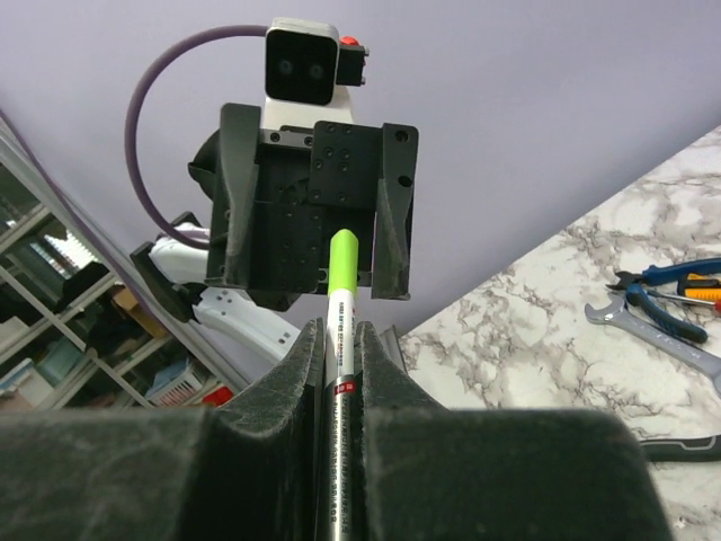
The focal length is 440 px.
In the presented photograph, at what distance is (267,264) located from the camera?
245mm

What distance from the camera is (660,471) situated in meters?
0.36

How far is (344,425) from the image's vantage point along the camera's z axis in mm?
104

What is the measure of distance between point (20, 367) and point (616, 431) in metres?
2.71

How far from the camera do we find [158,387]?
236.9 cm

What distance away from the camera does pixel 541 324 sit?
0.59 meters

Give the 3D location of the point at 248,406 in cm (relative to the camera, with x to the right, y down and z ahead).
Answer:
(-2.1, 2.4, 8.1)

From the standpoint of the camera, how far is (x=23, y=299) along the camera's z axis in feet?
7.36

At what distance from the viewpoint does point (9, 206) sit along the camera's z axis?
220.5 centimetres

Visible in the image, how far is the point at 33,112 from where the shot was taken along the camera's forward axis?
0.65 metres

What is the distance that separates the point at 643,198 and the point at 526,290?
23.0cm

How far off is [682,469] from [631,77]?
2.058 ft

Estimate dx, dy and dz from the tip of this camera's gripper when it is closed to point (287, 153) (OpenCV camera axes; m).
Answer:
(-0.039, -0.091, 0.112)

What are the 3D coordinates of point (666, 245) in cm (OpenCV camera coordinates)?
(39.0, -3.7, 56.4)

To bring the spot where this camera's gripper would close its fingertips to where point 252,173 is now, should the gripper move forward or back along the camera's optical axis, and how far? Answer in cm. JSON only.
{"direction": "forward", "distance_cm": 6.8}

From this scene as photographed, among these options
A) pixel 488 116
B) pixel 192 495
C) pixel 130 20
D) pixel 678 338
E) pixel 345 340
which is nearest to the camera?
pixel 192 495

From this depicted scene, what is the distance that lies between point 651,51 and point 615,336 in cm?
50.6

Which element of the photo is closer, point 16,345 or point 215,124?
point 215,124

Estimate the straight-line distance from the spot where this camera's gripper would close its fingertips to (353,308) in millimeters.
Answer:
12

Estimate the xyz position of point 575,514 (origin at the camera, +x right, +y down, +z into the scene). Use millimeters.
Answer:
(14, 16, 30)

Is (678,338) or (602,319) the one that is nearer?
(678,338)

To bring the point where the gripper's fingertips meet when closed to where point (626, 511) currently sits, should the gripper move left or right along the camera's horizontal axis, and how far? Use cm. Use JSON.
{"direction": "right", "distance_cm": 2.4}

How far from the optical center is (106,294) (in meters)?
2.32

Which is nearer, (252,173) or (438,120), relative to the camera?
(252,173)

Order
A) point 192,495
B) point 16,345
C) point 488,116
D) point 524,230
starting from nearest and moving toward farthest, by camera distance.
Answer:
point 192,495 → point 488,116 → point 524,230 → point 16,345

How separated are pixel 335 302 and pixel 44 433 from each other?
127 millimetres

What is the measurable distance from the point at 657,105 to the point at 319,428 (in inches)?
34.13
